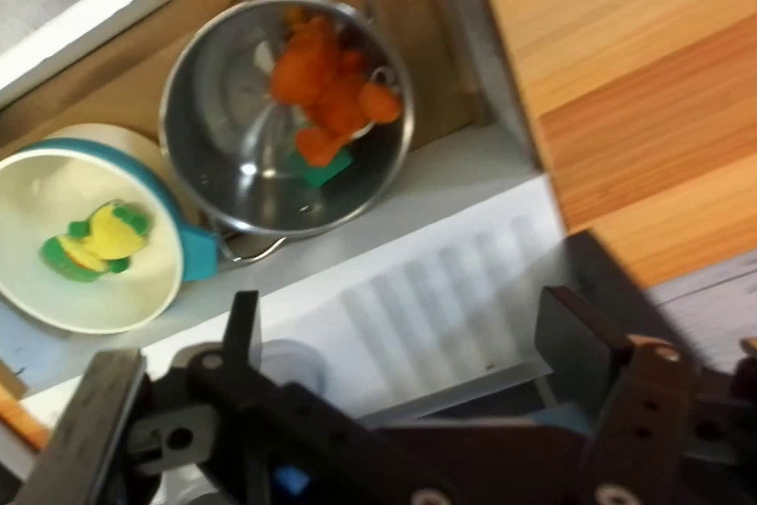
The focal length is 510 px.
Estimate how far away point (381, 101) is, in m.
0.264
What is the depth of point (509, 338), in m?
0.278
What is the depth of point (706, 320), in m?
0.227
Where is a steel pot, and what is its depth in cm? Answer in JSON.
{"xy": [225, 128], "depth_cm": 31.3}
